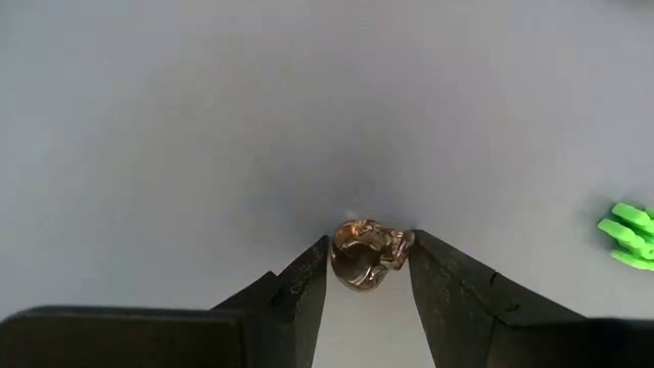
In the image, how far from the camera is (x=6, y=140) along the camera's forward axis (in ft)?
0.290

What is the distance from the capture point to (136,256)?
0.101m

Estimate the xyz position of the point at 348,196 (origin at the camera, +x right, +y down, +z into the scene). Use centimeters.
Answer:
(0.6, 0.3, 10.0)

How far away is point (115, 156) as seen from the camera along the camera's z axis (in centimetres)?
9.2

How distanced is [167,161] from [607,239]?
0.467 feet

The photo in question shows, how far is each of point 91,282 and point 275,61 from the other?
0.088 m

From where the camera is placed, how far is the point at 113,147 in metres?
0.091

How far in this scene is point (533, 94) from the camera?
0.094 metres

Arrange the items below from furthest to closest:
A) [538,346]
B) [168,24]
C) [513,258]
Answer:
[513,258] > [168,24] > [538,346]

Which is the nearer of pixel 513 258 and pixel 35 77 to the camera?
pixel 35 77

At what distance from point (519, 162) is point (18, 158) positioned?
0.471ft

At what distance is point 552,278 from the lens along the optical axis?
113mm

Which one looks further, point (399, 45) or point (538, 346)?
point (399, 45)

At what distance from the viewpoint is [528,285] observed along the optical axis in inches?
4.46

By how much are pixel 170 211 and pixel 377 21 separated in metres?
0.079

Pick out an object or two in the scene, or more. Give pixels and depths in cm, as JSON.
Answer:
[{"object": "dark brownish skull-like trinket", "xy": [369, 254], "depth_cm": 10.1}, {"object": "green trinket", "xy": [628, 235], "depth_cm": 10.5}]

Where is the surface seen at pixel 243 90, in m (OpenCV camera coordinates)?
(-0.023, -0.026, 0.089)

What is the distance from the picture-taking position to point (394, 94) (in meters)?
0.092
